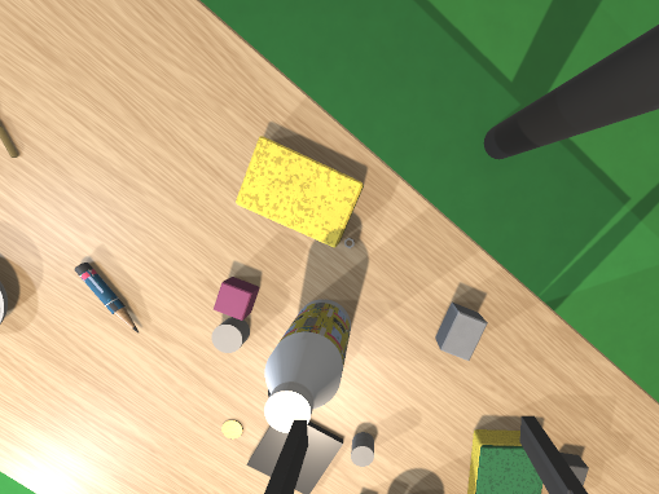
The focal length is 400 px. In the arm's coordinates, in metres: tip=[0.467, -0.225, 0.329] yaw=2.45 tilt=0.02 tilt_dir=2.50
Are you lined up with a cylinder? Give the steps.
Cylinder: at (363, 449)
Spot straight below the gripper: (390, 287)
Offset right in the image ≈ -0.033 m
Offset up in the image ≈ -0.174 m
Image right, in the arm's axes = (cos(yaw), sin(yaw)) = (cos(2.45), sin(2.45)) = (-0.770, 0.638)
Image up, in the arm's axes = (-sin(yaw), cos(yaw)) = (-0.638, -0.770)
Move = offset right · image right + offset up · image up = -0.033 · (-0.770, 0.638) + (-0.174) · (-0.638, -0.770) = (0.136, 0.113) m
Goal = tip + move = (0.467, -0.225) + (0.136, 0.113) = (0.603, -0.112) m
Length of the move = √(0.136² + 0.113²) = 0.177 m
Lined up (within 0.02 m)? 0.177 ≥ 0.02, so no
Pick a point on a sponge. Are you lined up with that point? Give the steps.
Sponge: at (298, 192)
Spot straight below the gripper: (390, 287)
Offset right in the image ≈ -0.086 m
Offset up in the image ≈ 0.099 m
Image right, in the arm's axes = (cos(yaw), sin(yaw)) = (cos(2.45), sin(2.45)) = (-0.770, 0.638)
Image up, in the arm's axes = (-sin(yaw), cos(yaw)) = (-0.638, -0.770)
Move = offset right · image right + offset up · image up = -0.086 · (-0.770, 0.638) + 0.099 · (-0.638, -0.770) = (0.003, -0.131) m
Goal = tip + move = (0.467, -0.225) + (0.003, -0.131) = (0.470, -0.356) m
Length of the move = √(0.003² + (-0.131)²) = 0.131 m
Lined up (within 0.02 m)? 0.131 ≥ 0.02, so no
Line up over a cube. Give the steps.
Cube: at (236, 298)
Spot straight below the gripper: (390, 287)
Offset right in the image ≈ -0.153 m
Offset up in the image ≈ -0.001 m
Image right, in the arm's axes = (cos(yaw), sin(yaw)) = (cos(2.45), sin(2.45)) = (-0.770, 0.638)
Image up, in the arm's axes = (-sin(yaw), cos(yaw)) = (-0.638, -0.770)
Move = offset right · image right + offset up · image up = -0.153 · (-0.770, 0.638) + (-0.001) · (-0.638, -0.770) = (0.118, -0.097) m
Goal = tip + move = (0.467, -0.225) + (0.118, -0.097) = (0.585, -0.322) m
Length of the move = √(0.118² + (-0.097)²) = 0.153 m
Lined up already (within 0.02 m)? 0.153 ≥ 0.02, so no
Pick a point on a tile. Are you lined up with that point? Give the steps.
Tile: at (315, 458)
Spot straight below the gripper: (390, 287)
Offset right in the image ≈ -0.090 m
Offset up in the image ≈ -0.198 m
Image right, in the arm's axes = (cos(yaw), sin(yaw)) = (cos(2.45), sin(2.45)) = (-0.770, 0.638)
Image up, in the arm's axes = (-sin(yaw), cos(yaw)) = (-0.638, -0.770)
Move = offset right · image right + offset up · image up = -0.090 · (-0.770, 0.638) + (-0.198) · (-0.638, -0.770) = (0.196, 0.095) m
Goal = tip + move = (0.467, -0.225) + (0.196, 0.095) = (0.663, -0.130) m
Length of the move = √(0.196² + 0.095²) = 0.218 m
Lined up (within 0.02 m)? 0.218 ≥ 0.02, so no
